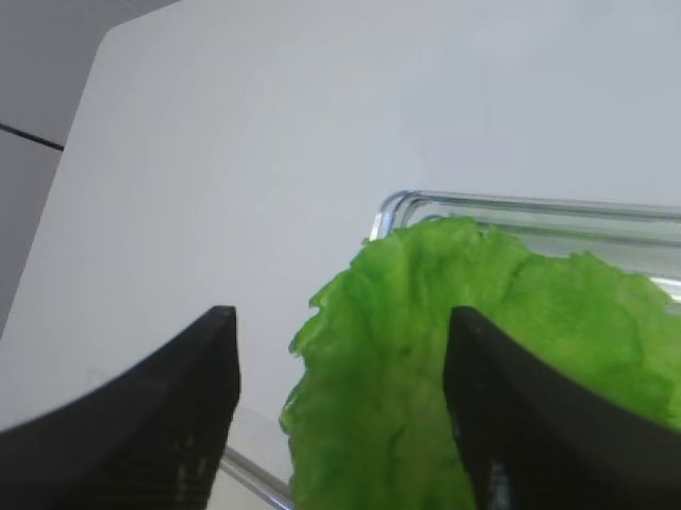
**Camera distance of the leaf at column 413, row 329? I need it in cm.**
15.9 cm.

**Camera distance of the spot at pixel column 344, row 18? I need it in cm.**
34.7 cm.

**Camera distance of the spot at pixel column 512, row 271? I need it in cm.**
17.4 cm.

